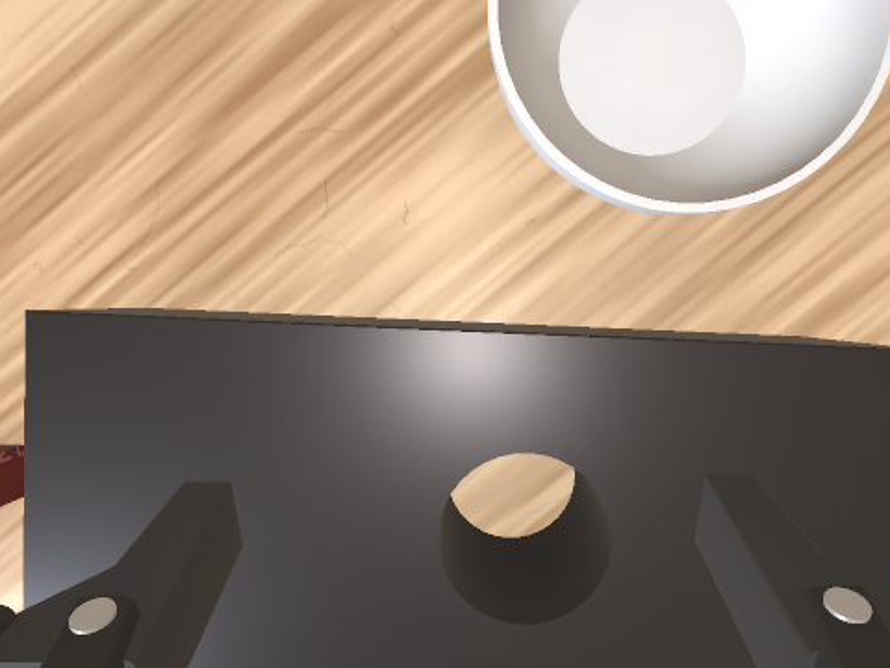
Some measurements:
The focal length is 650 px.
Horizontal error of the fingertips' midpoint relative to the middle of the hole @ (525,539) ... 2 cm
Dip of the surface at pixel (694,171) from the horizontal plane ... 44°
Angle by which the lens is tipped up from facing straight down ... 4°
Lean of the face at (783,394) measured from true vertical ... 90°
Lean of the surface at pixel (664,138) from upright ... 90°
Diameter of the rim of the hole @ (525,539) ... 4 cm
